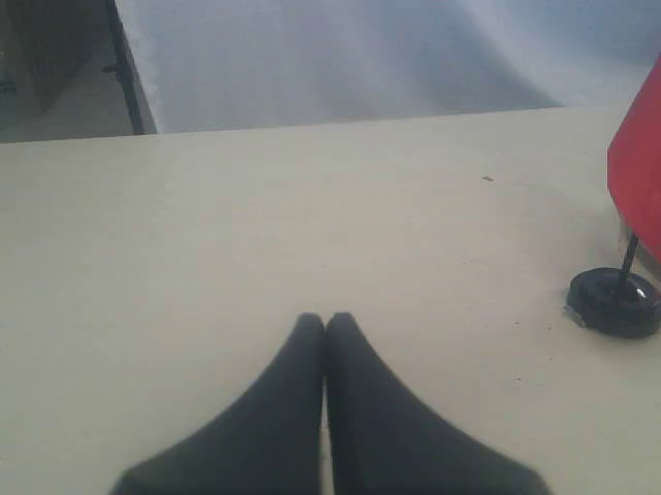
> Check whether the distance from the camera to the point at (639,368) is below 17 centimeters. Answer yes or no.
no
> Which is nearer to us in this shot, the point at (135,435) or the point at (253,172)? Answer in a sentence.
Of the point at (135,435) and the point at (253,172), the lower depth value goes to the point at (135,435).
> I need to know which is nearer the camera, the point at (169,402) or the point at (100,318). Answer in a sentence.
Between the point at (100,318) and the point at (169,402), the nearer to the camera turns out to be the point at (169,402).
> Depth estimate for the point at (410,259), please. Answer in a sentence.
Seen from the camera, the point at (410,259) lies at a depth of 43.0 centimeters.
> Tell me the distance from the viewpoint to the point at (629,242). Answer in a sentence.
The point at (629,242) appears at a camera distance of 40.0 centimeters.
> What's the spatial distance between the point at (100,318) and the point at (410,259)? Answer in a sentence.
The point at (410,259) lies at a distance from the point at (100,318) of about 24.7 centimeters.
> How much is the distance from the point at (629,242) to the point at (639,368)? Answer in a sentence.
The Euclidean distance from the point at (629,242) to the point at (639,368) measures 10.9 centimeters.
